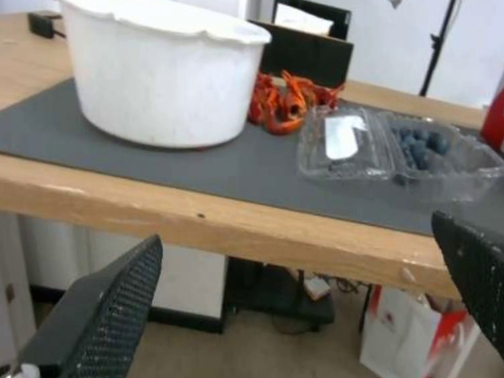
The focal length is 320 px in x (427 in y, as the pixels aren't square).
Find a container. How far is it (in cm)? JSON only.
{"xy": [166, 67], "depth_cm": 28.3}
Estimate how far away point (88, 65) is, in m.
0.293
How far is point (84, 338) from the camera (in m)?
0.073
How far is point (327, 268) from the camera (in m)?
0.259
